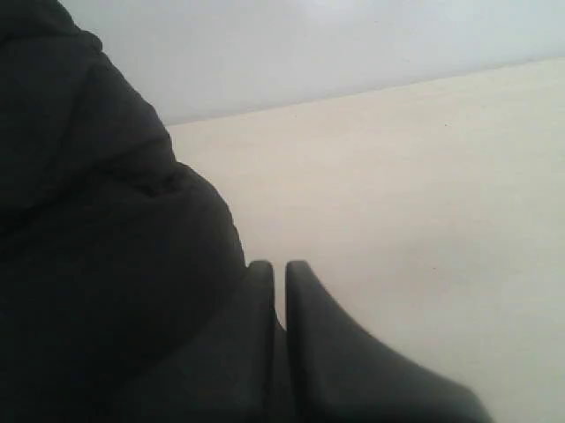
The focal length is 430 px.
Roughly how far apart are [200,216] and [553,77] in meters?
0.666

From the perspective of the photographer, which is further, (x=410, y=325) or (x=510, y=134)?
(x=510, y=134)

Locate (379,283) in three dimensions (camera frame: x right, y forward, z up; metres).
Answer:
(0.081, 0.361, -0.076)

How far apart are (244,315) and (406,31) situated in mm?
620

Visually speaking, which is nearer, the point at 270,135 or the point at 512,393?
the point at 512,393

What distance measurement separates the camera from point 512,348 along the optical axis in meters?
0.300

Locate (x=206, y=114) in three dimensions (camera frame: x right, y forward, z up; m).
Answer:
(-0.115, 0.672, 0.121)

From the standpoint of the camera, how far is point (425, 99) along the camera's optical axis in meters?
0.645

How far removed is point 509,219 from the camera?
0.406 m

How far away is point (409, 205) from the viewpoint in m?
0.441

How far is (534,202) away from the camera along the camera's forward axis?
16.58 inches

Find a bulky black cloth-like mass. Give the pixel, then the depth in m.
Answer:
(98, 228), 0.150 m

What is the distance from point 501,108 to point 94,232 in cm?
58.5

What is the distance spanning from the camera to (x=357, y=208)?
44.7 centimetres

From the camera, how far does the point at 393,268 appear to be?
373 mm

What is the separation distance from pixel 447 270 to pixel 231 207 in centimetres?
22.7

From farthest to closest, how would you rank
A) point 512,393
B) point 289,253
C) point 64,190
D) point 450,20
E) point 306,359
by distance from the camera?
1. point 450,20
2. point 289,253
3. point 512,393
4. point 64,190
5. point 306,359

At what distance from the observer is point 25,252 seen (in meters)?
0.134
